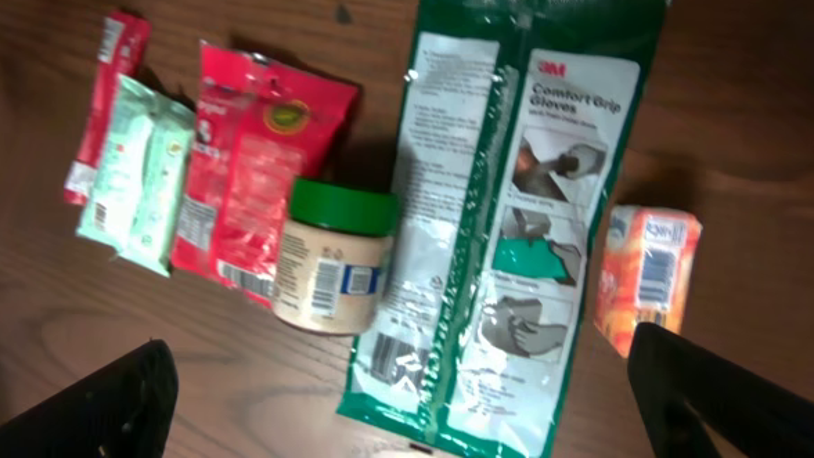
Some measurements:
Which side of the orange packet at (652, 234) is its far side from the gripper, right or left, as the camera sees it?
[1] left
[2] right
[2]
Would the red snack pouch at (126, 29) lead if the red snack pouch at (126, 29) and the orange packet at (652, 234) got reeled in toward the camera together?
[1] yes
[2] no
[2]
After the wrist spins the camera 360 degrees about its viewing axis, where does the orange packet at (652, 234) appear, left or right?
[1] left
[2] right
[2]
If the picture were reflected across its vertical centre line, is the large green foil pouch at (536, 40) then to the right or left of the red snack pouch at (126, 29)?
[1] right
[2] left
[2]
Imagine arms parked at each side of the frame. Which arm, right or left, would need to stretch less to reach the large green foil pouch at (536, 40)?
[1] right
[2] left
[1]
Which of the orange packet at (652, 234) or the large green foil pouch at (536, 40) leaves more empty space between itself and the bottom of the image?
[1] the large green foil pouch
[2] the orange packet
[1]
